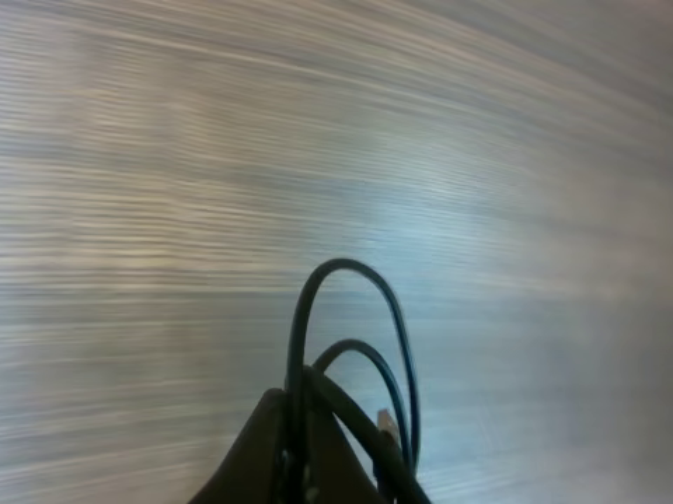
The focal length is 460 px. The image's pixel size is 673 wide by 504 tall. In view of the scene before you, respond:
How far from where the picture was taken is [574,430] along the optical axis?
399mm

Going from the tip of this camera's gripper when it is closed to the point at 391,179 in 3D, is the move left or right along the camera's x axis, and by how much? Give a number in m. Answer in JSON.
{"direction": "right", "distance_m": 0.038}

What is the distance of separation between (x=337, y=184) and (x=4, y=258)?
0.150 meters

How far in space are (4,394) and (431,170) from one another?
233mm

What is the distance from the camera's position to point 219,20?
18.8cm

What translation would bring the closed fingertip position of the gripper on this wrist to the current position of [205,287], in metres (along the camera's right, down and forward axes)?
(-0.052, -0.017, 0.114)

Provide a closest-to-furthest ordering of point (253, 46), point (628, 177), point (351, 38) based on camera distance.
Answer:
1. point (253, 46)
2. point (351, 38)
3. point (628, 177)

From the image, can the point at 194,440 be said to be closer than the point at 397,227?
Yes

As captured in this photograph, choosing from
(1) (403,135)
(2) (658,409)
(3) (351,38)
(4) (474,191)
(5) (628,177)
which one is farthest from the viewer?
(2) (658,409)

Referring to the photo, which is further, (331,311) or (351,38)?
(331,311)

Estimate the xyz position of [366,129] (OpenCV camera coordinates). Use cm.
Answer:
(1.5, -6.3, 23.5)

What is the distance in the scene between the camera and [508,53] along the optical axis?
10.68 inches

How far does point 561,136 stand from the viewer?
0.309 metres

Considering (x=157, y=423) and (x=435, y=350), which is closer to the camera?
(x=157, y=423)

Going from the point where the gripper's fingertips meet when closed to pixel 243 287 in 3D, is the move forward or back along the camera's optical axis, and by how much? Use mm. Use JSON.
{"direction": "forward", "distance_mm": 124}

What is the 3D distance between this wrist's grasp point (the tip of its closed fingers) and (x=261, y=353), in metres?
0.142

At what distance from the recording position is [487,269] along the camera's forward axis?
0.301 m

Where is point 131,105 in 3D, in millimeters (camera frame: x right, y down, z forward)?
(-83, -59, 177)

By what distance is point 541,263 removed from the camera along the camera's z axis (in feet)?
1.075

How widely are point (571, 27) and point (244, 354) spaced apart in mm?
278

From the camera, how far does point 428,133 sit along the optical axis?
255 millimetres

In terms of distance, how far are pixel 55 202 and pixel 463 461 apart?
0.311 meters

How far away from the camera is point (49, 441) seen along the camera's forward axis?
0.188 metres

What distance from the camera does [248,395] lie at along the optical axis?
233 mm

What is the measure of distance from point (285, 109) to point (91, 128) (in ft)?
0.276

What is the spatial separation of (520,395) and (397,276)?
16.2cm

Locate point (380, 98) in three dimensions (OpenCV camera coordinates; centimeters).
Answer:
(2.2, -7.8, 23.5)
